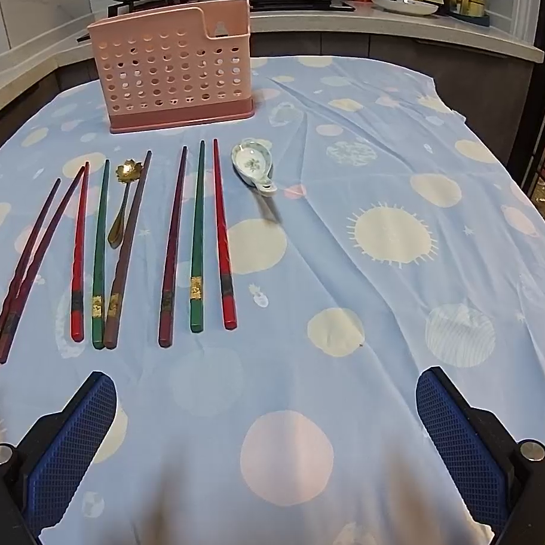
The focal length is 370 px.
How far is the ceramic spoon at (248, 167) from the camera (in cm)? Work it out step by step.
True size ≈ 3.5 cm
Opposite edges: (234, 169), (272, 165)
Size in the image = √((272 - 234)² + (169 - 165)²) = 38 px
Depth = focal length × true size / size in the image = 370 × 3.5 / 38 = 34.1 cm
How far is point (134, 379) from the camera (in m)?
0.19
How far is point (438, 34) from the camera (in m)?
0.70
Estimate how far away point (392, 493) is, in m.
0.15
